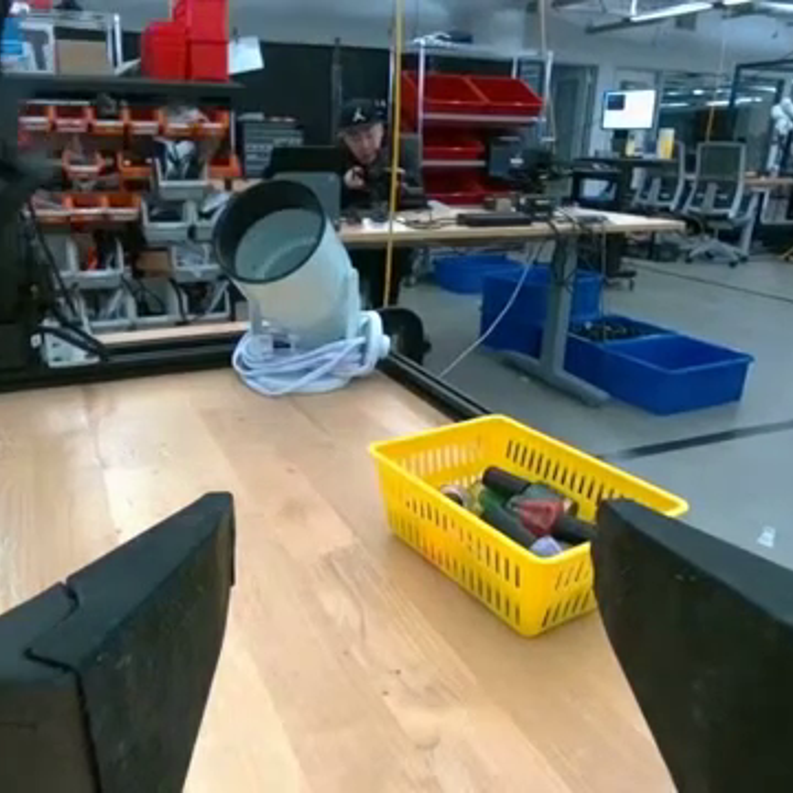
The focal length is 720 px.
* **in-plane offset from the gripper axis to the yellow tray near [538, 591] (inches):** 3.3 right; 5.9 down
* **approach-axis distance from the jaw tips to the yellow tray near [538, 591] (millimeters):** 193
